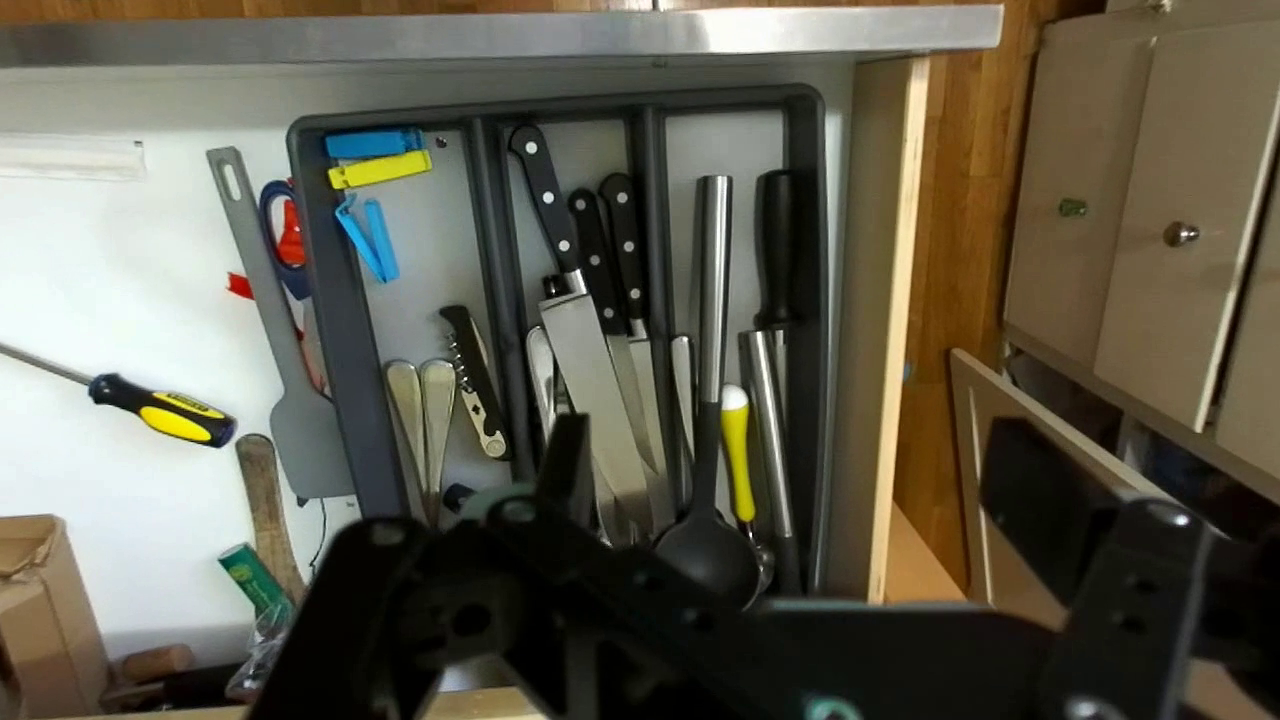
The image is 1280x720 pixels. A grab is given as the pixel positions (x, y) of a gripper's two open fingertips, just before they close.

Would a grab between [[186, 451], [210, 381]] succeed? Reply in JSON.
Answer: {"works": true}

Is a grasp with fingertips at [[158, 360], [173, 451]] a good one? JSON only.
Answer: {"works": true}

